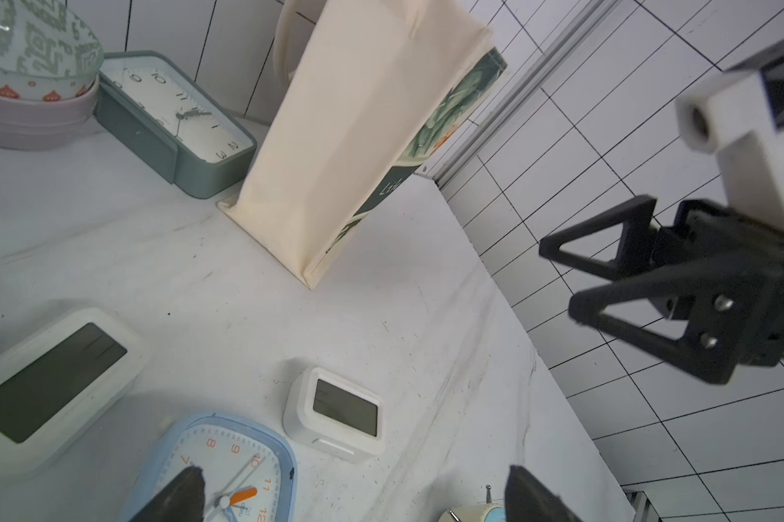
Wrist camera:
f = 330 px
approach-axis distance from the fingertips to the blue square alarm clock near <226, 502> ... 58 millimeters
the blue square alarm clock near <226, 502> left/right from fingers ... left 71 millimeters
